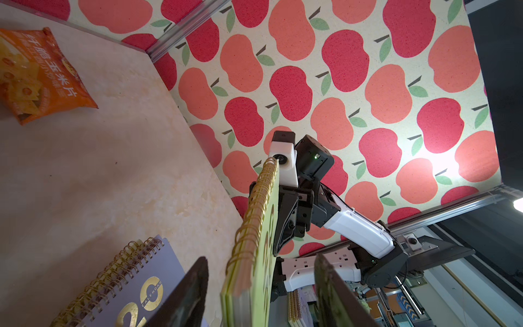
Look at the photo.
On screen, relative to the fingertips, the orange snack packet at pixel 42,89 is higher.
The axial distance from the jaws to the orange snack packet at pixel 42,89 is 22.0 centimeters.
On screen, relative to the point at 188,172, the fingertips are lower.
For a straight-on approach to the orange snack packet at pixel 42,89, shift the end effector 31.5 centimeters left and 5.4 centimeters up.
